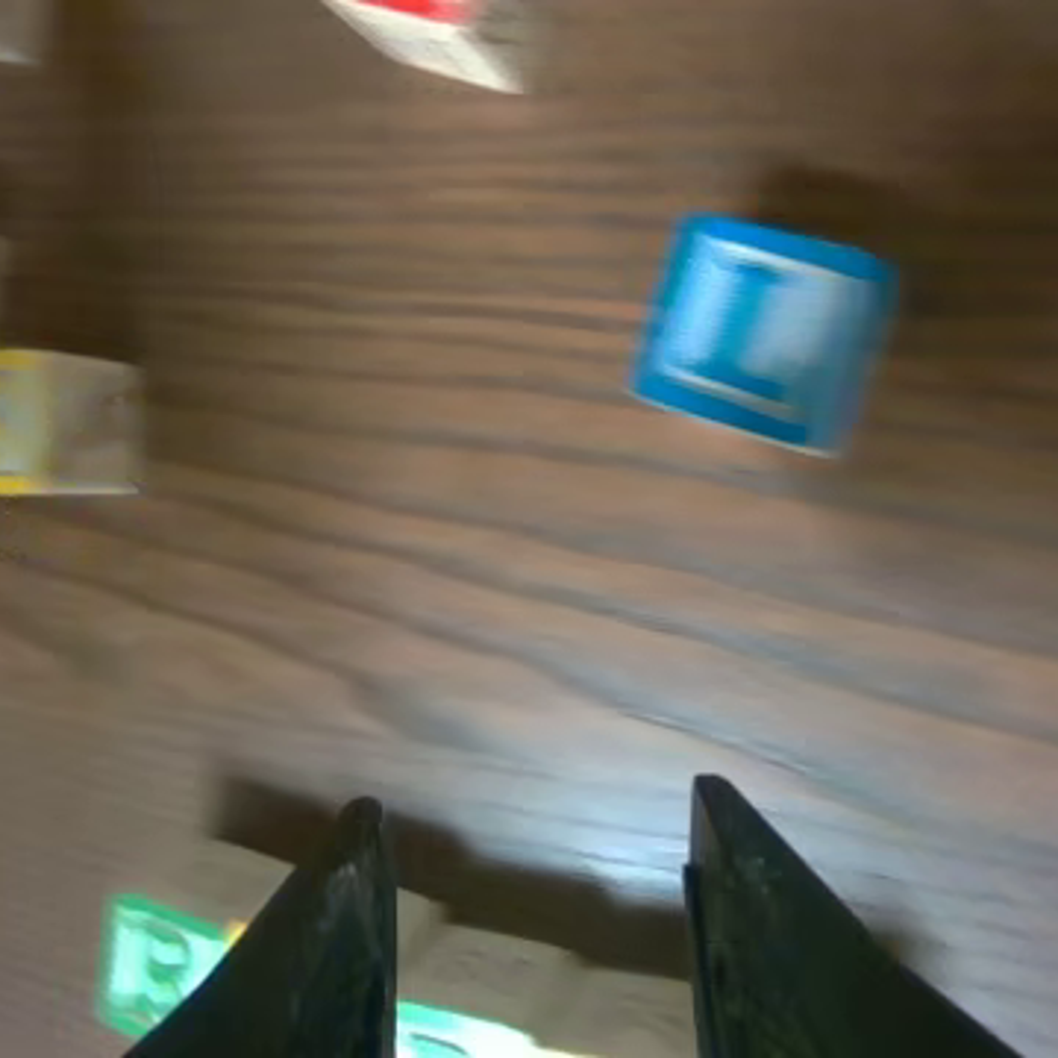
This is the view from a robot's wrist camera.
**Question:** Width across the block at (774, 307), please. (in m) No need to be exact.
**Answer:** 0.03 m

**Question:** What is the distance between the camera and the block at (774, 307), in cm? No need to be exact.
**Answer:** 14 cm

